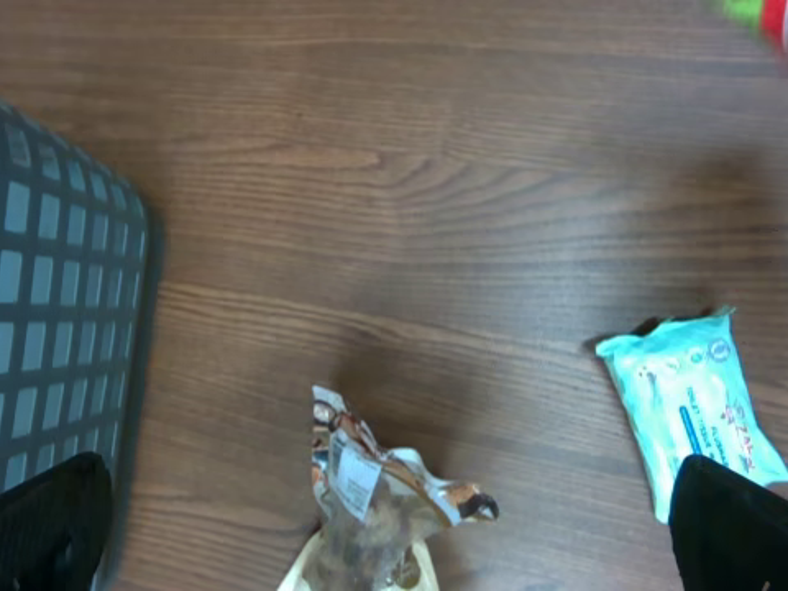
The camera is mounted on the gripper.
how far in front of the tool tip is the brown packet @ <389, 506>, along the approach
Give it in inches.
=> 6.1 in
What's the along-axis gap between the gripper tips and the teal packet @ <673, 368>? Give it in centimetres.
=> 20.3 cm
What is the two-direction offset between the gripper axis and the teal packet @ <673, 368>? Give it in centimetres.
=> 17.8 cm right, 11.0 cm down
